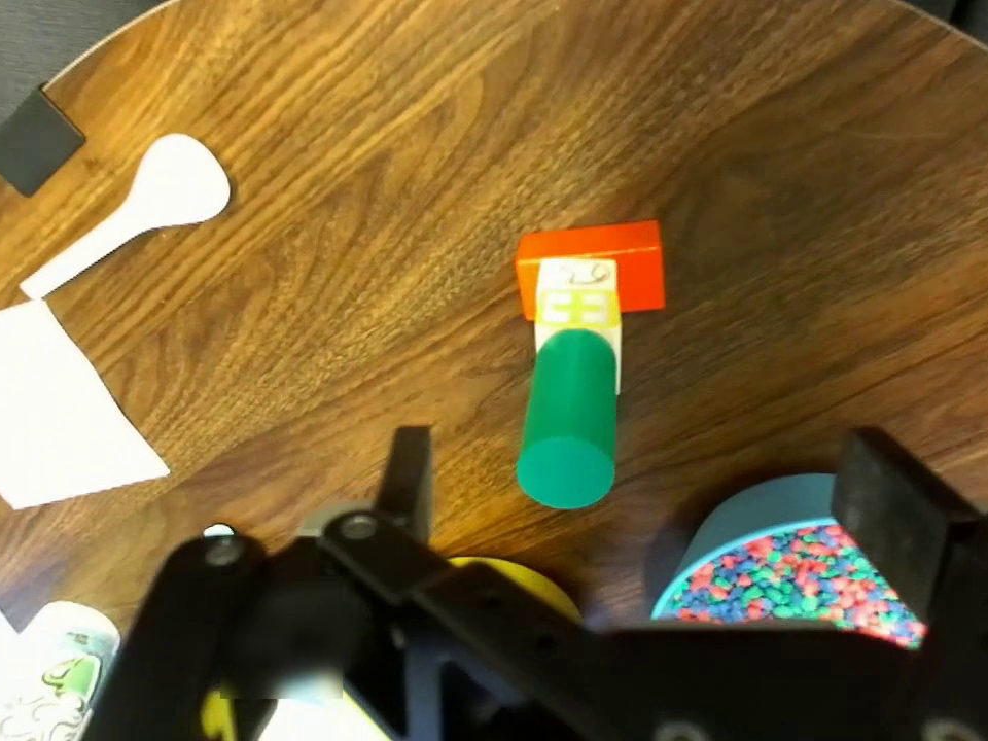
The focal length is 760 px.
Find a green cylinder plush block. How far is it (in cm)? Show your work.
Pixel: (564, 464)
Opposite edges: (526, 418), (615, 420)
Span in pixels = √((615 − 526)² + (420 − 418)²) = 89 px
Actual span ≈ 2.6 cm
Depth = focal length × actual span ÷ span in pixels = 760 × 2.6 ÷ 89 = 22.2 cm
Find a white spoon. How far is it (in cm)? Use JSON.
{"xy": [180, 183], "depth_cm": 33.6}
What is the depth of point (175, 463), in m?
0.45
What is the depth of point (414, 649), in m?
0.10
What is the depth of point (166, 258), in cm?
37.0
